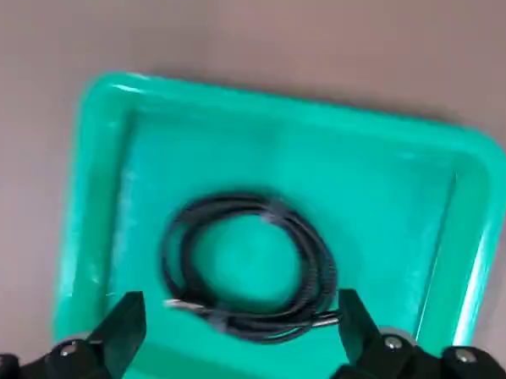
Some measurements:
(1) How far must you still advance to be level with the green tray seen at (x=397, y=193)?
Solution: 118 mm
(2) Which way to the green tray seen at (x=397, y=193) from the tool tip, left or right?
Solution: right
